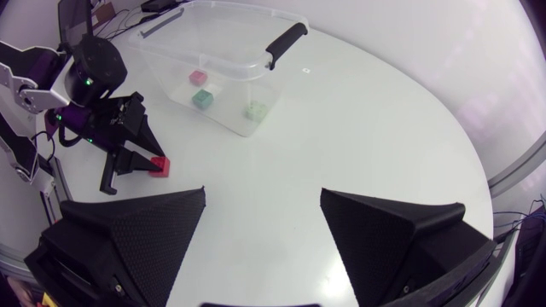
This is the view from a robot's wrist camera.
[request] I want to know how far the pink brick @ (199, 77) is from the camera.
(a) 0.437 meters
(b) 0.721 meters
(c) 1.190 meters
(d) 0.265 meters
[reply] d
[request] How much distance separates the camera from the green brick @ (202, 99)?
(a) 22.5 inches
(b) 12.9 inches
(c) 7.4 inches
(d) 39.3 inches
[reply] b
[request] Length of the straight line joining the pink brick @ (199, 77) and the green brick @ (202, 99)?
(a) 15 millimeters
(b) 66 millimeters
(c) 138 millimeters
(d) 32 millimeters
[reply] b
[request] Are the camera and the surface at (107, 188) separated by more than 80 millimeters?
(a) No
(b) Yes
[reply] b
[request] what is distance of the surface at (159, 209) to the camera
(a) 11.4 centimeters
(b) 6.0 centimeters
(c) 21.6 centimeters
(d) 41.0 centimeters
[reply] b
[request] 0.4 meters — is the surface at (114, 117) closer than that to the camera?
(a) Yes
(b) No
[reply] a
